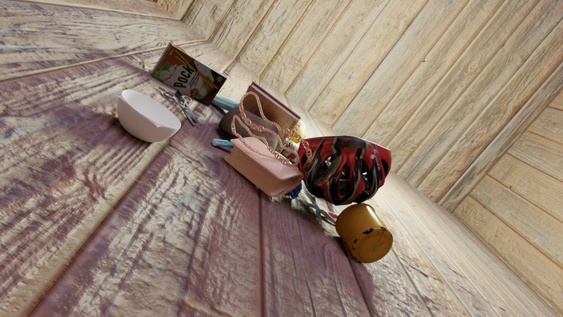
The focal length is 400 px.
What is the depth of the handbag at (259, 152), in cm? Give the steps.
Opposite edges: (232, 116), (301, 182)
Actual span across the view ≈ 20.3 cm
Span in the image = √((301 - 232)² + (182 - 116)²) = 95 px
Distance = focal length · actual span / span in the image = 400 · 20.3 / 95 = 85.5 cm
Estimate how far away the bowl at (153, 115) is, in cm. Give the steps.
Opposite edges: (117, 95), (176, 131)
Actual span across the view ≈ 12.2 cm
Span in the image = √((176 - 117)² + (131 - 95)²) = 69 px
Distance = focal length · actual span / span in the image = 400 · 12.2 / 69 = 70.7 cm
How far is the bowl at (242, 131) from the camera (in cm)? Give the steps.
Opposite edges: (219, 121), (277, 141)
Actual span across the view ≈ 16.2 cm
Span in the image = √((277 - 219)² + (141 - 121)²) = 61 px
Distance = focal length · actual span / span in the image = 400 · 16.2 / 61 = 106.2 cm
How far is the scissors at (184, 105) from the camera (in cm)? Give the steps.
Opposite edges: (161, 87), (199, 126)
Actual span across the view ≈ 13.4 cm
Span in the image = √((199 - 161)² + (126 - 87)²) = 54 px
Distance = focal length · actual span / span in the image = 400 · 13.4 / 54 = 99.3 cm
